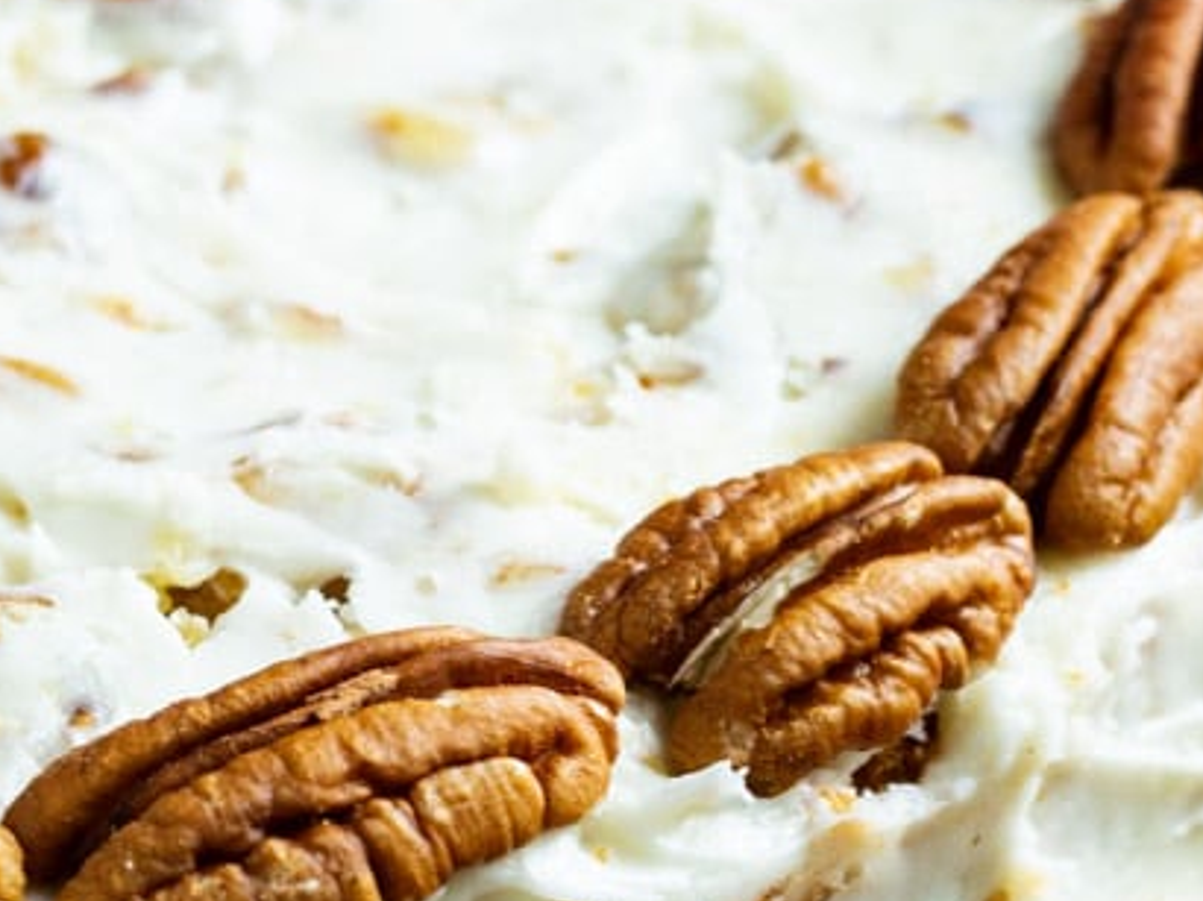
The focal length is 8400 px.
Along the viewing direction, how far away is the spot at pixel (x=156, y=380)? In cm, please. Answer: About 47.5 centimetres.
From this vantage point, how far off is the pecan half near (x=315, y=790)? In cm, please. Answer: About 43.3 centimetres.
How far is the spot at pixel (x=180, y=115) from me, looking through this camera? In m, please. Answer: About 0.499 metres.
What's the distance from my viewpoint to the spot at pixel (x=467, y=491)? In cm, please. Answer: About 46.6 centimetres.
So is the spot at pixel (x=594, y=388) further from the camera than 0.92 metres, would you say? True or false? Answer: False.
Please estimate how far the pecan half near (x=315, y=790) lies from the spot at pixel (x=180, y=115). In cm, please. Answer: About 7.8 centimetres.
